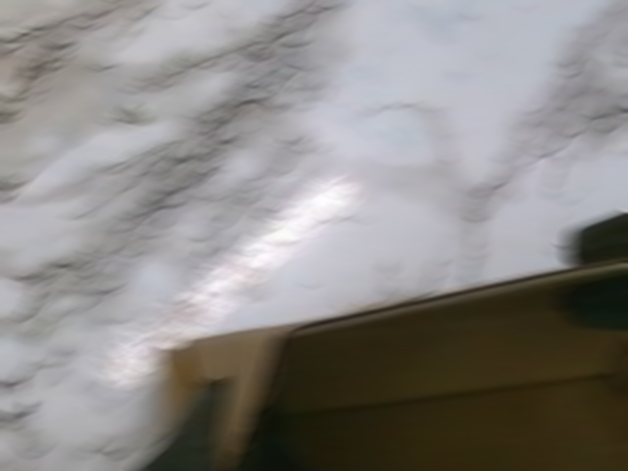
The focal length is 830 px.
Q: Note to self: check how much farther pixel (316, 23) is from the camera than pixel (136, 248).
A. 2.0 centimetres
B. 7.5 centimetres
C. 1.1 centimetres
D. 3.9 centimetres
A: D
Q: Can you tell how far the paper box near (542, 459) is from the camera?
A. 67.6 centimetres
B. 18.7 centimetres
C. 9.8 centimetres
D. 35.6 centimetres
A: B
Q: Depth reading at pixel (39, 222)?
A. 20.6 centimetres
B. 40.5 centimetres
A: A
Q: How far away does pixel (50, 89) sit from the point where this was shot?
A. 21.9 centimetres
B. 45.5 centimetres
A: A
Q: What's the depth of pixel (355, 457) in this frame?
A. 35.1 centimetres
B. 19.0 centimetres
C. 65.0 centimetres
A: B
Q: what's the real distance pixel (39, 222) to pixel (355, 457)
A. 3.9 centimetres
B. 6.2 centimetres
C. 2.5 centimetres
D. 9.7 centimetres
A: D
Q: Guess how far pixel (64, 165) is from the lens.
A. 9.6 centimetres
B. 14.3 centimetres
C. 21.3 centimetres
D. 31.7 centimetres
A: C
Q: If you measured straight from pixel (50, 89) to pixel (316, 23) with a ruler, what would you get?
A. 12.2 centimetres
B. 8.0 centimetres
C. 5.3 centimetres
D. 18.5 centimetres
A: B
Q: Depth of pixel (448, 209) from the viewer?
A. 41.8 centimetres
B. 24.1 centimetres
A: B
